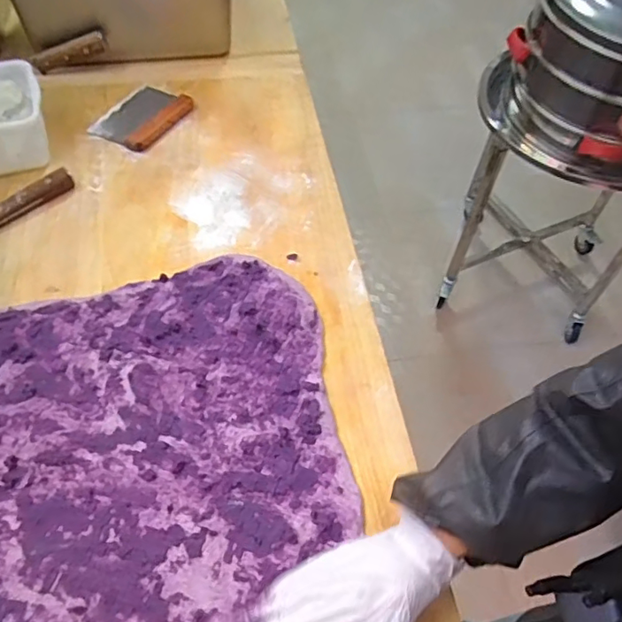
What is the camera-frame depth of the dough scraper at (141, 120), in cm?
87.0
